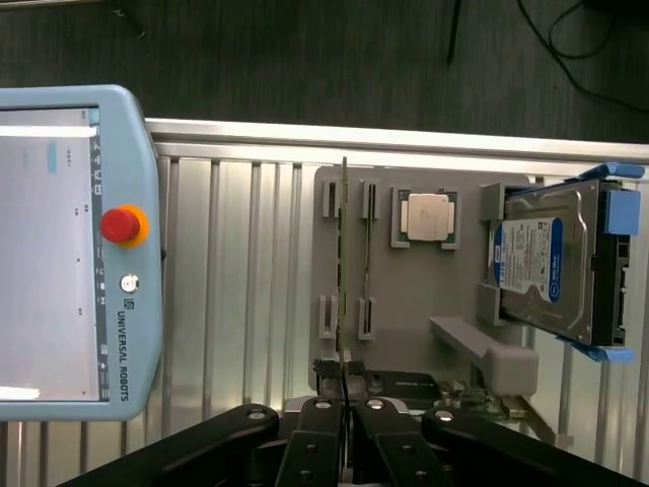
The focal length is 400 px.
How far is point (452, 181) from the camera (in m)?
0.385
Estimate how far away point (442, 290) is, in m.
0.386
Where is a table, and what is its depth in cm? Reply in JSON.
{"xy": [233, 264], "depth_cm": 39.0}
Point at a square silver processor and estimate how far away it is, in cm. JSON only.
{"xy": [426, 216], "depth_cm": 37.0}
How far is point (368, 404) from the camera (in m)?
0.110
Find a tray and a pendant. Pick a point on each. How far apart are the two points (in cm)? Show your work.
Tray: at (406, 305), depth ≈ 38.5 cm
Pendant: at (127, 326), depth ≈ 34.6 cm
Gap across the image ≈ 25.1 cm
Depth gap = 38.5 − 34.6 = 3.9 cm
Total distance = √(gap across the image² + depth gap²) = √(25.1² + 3.9²) = 25.4 cm
